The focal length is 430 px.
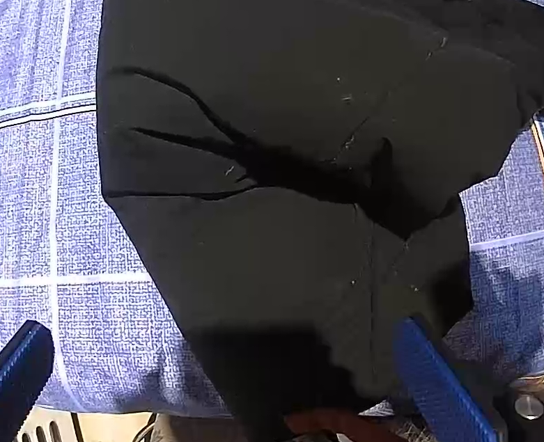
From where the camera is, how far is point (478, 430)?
0.070 metres

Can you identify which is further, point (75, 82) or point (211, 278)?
point (75, 82)

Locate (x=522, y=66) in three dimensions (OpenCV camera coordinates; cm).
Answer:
(20.7, -12.0, 29.0)

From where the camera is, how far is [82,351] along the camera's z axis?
1.086ft

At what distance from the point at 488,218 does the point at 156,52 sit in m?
0.308

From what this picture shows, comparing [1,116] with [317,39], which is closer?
[317,39]

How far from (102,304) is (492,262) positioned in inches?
13.44

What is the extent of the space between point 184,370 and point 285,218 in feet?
0.511

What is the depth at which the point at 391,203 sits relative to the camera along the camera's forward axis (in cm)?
26.5

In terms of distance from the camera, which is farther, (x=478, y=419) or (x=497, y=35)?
(x=497, y=35)

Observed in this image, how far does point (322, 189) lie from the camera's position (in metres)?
0.273

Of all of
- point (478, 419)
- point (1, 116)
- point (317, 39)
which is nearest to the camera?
point (478, 419)

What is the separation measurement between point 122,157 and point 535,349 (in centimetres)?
39.3

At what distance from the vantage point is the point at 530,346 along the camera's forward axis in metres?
0.338

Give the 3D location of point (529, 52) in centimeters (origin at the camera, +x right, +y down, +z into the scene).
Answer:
(22.3, -13.7, 29.8)

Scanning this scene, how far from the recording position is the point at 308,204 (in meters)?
0.274

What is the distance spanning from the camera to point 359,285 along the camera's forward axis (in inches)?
10.65

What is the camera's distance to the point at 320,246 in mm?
272

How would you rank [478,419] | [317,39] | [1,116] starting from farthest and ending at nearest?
[1,116], [317,39], [478,419]

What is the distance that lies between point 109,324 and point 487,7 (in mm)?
424

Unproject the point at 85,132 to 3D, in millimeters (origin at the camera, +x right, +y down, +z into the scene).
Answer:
(-174, -83, 371)

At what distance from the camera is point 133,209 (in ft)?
0.922

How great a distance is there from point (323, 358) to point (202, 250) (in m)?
0.106
